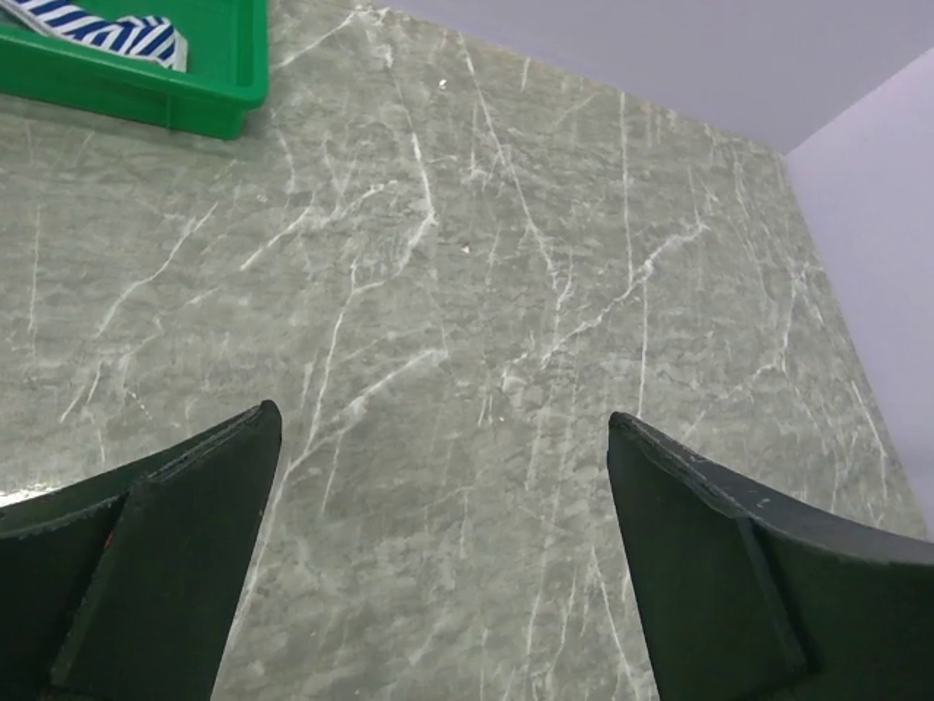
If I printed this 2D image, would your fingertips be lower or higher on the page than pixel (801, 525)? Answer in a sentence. In the 2D image, the fingertips appear higher than pixel (801, 525).
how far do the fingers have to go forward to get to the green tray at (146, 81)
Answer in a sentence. That'd be 0.290 meters.
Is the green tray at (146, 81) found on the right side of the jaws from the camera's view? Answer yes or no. no
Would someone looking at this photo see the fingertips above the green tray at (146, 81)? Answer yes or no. No.
